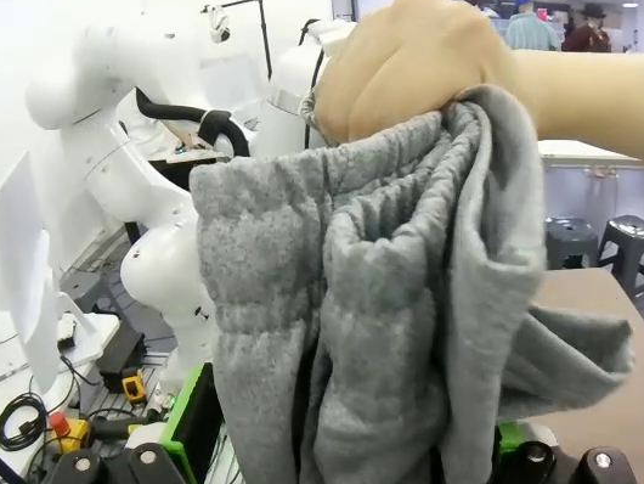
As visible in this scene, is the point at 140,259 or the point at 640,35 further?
the point at 640,35

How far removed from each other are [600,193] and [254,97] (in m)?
2.91

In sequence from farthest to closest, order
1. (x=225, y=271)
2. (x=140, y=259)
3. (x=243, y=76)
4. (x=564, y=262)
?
(x=243, y=76) > (x=564, y=262) > (x=140, y=259) > (x=225, y=271)

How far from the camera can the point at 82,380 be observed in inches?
33.81

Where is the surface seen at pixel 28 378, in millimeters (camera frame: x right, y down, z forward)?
(-699, 316, 846)

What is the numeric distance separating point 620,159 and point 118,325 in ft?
6.32

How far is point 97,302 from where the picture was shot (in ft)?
7.25

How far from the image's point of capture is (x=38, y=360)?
657 mm

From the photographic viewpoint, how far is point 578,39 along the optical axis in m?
3.07

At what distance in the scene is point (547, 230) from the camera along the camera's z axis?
1.95 m

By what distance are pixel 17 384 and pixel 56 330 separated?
22.7 cm

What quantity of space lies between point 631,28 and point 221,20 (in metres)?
5.81

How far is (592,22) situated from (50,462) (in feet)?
14.45

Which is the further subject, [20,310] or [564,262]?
[564,262]

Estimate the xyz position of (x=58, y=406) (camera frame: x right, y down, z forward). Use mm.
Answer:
(-557, 339, 766)

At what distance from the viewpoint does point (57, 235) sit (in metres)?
2.66

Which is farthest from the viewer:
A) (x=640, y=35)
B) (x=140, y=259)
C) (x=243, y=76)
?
(x=640, y=35)

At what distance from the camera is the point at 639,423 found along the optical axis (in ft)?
1.56

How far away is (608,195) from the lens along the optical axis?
3201 mm

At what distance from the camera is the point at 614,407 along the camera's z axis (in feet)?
1.70

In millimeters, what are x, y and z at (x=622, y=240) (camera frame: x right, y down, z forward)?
(1515, -18, 1866)

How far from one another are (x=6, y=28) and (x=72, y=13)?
782 millimetres

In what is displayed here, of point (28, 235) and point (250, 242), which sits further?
point (28, 235)
